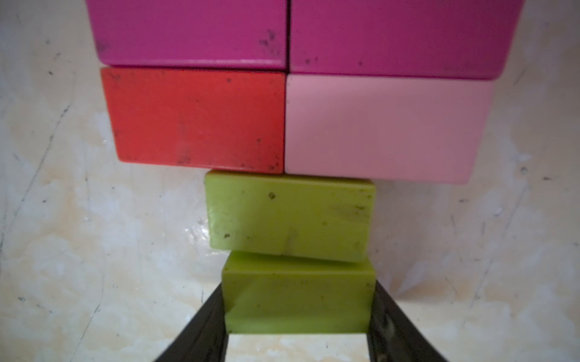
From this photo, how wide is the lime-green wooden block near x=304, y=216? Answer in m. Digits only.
0.029

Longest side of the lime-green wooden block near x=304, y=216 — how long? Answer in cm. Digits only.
5.9

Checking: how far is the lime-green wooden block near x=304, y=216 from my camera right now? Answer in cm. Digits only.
7.3

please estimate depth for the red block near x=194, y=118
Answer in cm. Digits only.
6.7

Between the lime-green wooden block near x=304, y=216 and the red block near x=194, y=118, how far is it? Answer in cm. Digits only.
4.9

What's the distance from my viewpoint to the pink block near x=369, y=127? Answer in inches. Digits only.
2.5

